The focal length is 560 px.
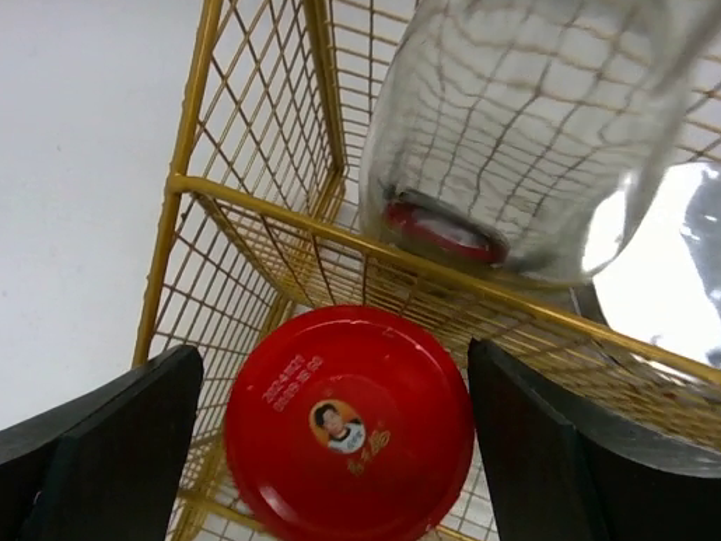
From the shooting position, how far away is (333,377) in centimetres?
13.9

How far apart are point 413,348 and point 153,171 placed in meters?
0.257

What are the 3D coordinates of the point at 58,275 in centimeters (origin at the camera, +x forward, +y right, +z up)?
(32.9, -18.2, -0.3)

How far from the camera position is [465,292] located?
124 millimetres

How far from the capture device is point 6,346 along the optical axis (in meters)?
0.322

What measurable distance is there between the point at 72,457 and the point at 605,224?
0.101 metres

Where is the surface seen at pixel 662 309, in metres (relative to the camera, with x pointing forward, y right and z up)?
(0.133, 0.073, -0.009)

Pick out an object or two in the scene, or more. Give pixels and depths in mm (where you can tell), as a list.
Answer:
- silver lid [714,279]: 133 mm
- red-lidded jar [350,426]: 136 mm
- clear bottle [532,125]

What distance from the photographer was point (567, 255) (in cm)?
11.4

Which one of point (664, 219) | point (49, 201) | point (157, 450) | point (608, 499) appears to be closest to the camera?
point (608, 499)

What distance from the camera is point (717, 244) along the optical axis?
13.5 cm

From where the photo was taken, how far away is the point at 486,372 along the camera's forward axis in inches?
5.14

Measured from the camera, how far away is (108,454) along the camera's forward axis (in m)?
0.093

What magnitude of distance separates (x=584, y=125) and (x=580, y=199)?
17mm

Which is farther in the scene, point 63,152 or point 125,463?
point 63,152

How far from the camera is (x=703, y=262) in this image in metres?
0.134

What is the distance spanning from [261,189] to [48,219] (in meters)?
0.133

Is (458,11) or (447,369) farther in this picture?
(447,369)
